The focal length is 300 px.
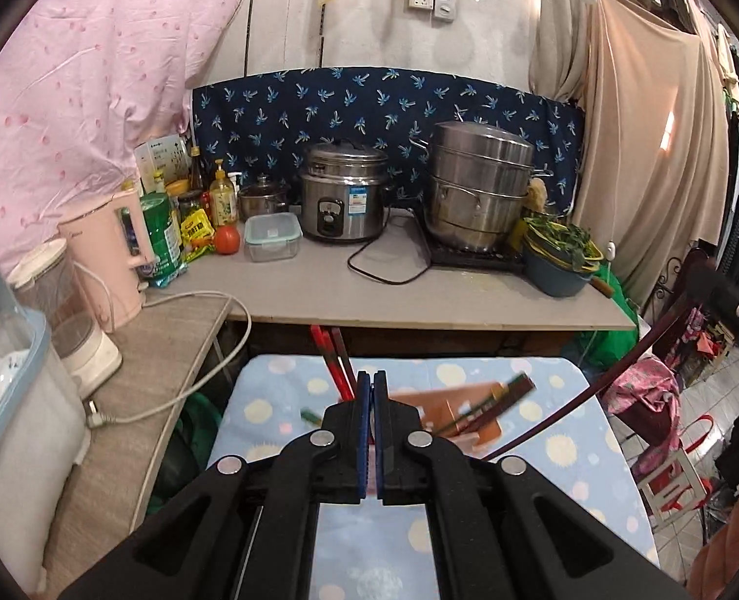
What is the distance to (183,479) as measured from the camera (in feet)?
1.545

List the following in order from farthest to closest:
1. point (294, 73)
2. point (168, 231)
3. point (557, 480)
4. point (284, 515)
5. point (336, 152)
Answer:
point (294, 73) → point (336, 152) → point (168, 231) → point (557, 480) → point (284, 515)

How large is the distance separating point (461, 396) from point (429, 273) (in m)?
0.449

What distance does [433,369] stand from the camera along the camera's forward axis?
0.519 metres

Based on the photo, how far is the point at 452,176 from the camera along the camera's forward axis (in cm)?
65.7

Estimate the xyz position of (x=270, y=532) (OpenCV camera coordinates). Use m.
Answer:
(-0.020, 0.046, 0.044)

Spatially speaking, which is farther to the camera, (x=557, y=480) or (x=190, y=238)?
(x=190, y=238)

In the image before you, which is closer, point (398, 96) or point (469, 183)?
point (469, 183)

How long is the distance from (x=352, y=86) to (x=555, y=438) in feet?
3.475

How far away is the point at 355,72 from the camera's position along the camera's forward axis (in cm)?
75.5

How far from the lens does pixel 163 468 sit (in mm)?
418

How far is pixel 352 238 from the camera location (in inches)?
31.67

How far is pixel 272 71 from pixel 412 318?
3.275 feet

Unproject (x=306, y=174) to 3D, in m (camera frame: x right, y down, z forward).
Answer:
(-0.167, -0.331, 0.736)

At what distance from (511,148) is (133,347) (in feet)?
2.896

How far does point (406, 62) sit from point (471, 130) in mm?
525

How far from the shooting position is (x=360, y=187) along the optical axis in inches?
28.61

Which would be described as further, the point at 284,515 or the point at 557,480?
the point at 557,480

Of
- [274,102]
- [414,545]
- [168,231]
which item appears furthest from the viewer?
[274,102]

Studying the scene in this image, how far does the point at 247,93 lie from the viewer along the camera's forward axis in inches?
30.69

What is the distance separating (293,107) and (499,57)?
31.44 inches

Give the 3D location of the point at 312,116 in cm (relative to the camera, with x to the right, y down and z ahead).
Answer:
(-18.9, -60.5, 84.7)

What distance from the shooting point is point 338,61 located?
81.1cm
